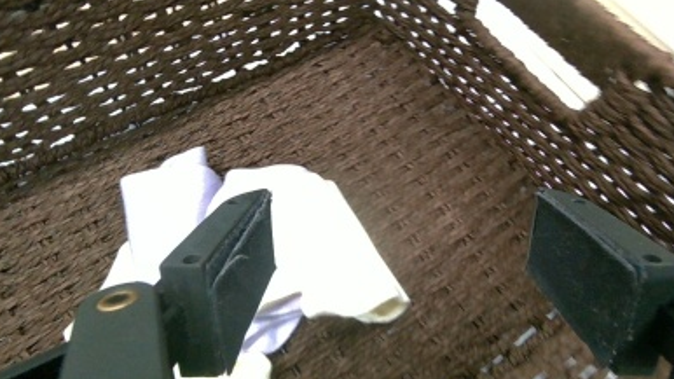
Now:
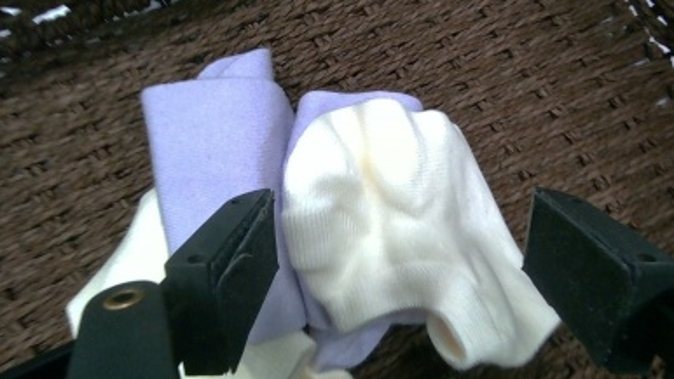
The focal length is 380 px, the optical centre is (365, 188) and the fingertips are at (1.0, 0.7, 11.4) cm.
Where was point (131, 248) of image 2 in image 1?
[111, 283]
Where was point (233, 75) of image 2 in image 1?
[184, 162]
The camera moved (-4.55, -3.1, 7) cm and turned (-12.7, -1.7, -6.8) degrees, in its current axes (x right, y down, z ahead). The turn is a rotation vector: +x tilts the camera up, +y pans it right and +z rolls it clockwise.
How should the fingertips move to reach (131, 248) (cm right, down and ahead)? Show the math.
Same point in image 1: (111, 283)
Lens distortion: small
Corrected for the turn = (111, 283) rotated by (12.7, 1.7, 6.8) degrees = (128, 168)
Disparity in y = 168 − 248 = -80 px
Pixels from centre = 168 − 188 = -20 px
Depth = (focal length × move down − pixels from centre × move ahead) ÷ disparity = (380 × (-3.1) − (-20) × 7) ÷ (-80) = (-1178 − (-140)) ÷ (-80) = -1038 ÷ (-80) = 13.0 cm
Right of the camera = (x − centre x) × depth ÷ focal length = (131 − 365) × 13.0 ÷ 380 = -8.0 cm
Down from the camera = (y − centre y) × depth ÷ focal length = (248 − 188) × 13.0 ÷ 380 = 2.1 cm
Offset = (right, down, depth) − fingertips = (-8.0, 2.1, 13.0) − (1.0, 0.7, 11.4) = (-9.0, 1.4, 1.6) cm
If I closed now, would that point be between the fingertips? no
